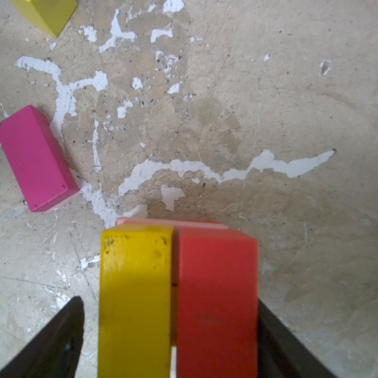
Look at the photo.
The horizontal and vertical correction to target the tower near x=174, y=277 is 0.6 centimeters right and 2.1 centimeters up.
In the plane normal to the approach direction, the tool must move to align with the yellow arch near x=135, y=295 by 0.9 centimeters left and 1.6 centimeters up.
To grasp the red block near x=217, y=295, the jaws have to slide right.
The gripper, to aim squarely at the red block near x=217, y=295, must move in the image up.
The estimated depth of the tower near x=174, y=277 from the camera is 8.3 centimeters.
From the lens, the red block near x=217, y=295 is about 7.8 centimeters away.
